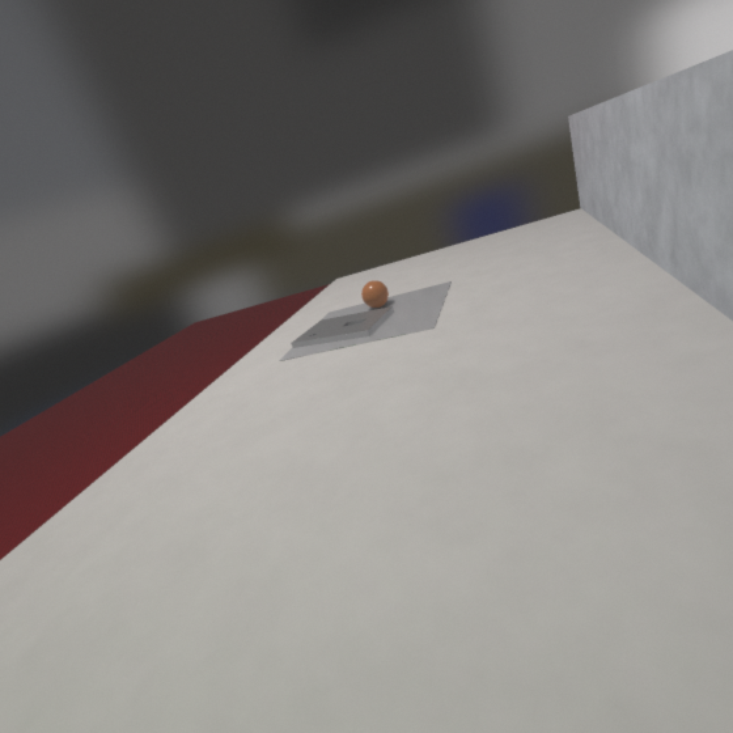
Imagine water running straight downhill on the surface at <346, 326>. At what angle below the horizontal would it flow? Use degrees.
approx. 2 degrees
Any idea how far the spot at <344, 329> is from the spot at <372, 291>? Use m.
approx. 0.144 m
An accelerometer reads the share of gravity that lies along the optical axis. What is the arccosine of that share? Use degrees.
approx. 69 degrees
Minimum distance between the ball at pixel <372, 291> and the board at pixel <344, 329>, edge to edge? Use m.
approx. 0.032 m
